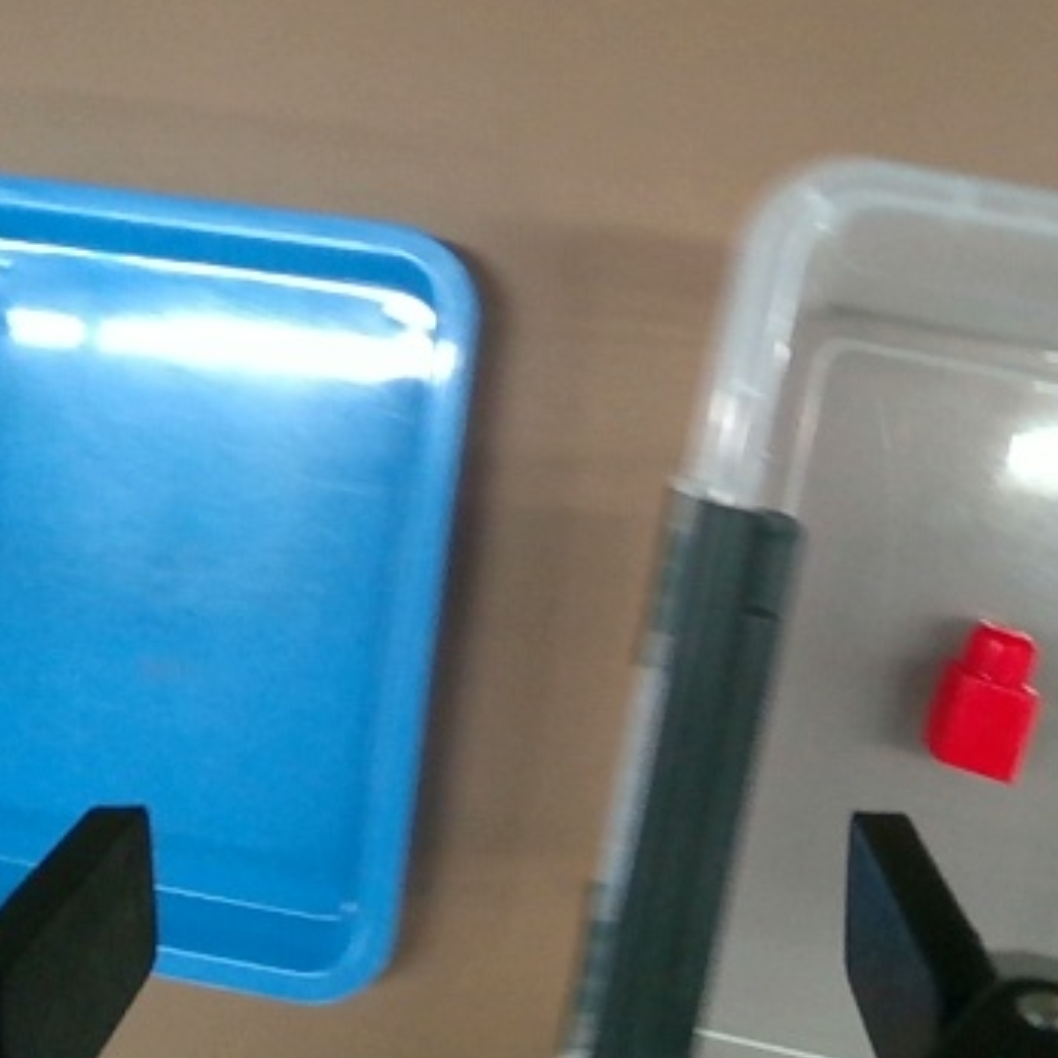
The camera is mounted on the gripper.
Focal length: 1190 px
Report the longest visible dimension of the red block at (983, 699). I need it in m. Number only.

0.06

To grasp the red block at (983, 699), what opening width is needed (m)? Number only.

0.04

Looking at this photo, what's the depth of the latch at (702, 788) (m)? Number only.

0.34

From the latch at (702, 788), how far is the tray at (138, 574) (m)? Number only.

0.30

Looking at this photo, what's the depth of the tray at (138, 574) (m)? Number only.

0.53

